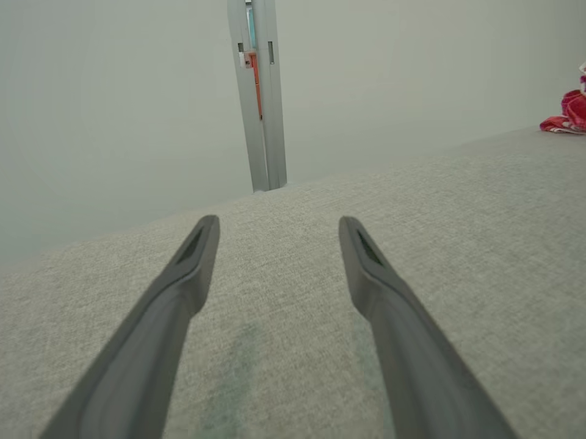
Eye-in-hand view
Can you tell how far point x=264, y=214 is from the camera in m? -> 0.221 meters
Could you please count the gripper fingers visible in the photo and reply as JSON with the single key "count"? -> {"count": 2}
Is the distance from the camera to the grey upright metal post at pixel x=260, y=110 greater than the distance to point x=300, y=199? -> yes
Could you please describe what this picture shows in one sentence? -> Two dark gripper fingers reach over a speckled grey, fabric-like surface, with a grey metal post in front of a pale wall behind it and a red and white patterned item at the right edge.
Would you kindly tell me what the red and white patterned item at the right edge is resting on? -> The grey, fabric-like surface
